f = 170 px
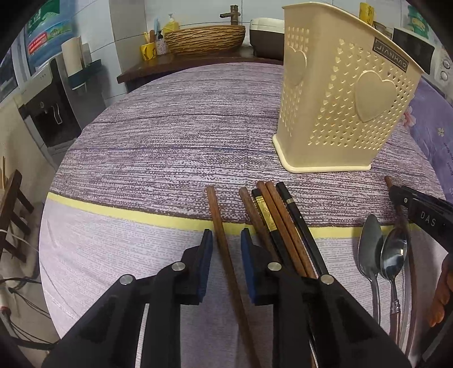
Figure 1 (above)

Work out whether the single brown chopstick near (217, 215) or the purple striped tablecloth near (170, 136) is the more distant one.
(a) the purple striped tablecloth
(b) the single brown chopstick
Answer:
a
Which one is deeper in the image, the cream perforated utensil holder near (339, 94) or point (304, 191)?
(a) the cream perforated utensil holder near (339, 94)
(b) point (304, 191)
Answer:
b
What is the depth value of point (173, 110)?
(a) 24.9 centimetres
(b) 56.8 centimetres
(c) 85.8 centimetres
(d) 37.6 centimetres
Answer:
a
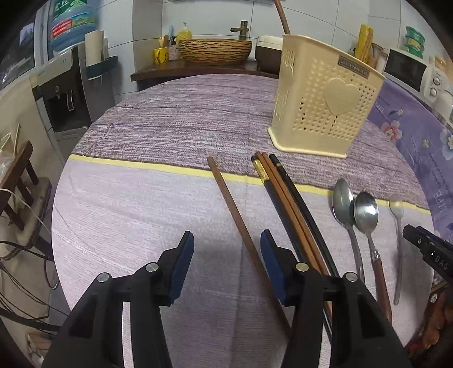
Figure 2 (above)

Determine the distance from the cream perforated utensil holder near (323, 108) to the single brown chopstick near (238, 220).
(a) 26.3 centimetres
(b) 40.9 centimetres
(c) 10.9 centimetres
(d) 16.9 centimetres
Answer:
d
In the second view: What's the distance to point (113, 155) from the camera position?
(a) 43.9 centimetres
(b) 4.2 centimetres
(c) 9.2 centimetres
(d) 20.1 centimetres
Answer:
d
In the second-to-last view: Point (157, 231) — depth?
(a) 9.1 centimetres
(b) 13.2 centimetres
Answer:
b
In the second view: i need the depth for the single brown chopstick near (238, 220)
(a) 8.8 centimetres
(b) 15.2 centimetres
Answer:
b
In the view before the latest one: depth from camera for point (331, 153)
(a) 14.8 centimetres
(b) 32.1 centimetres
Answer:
a
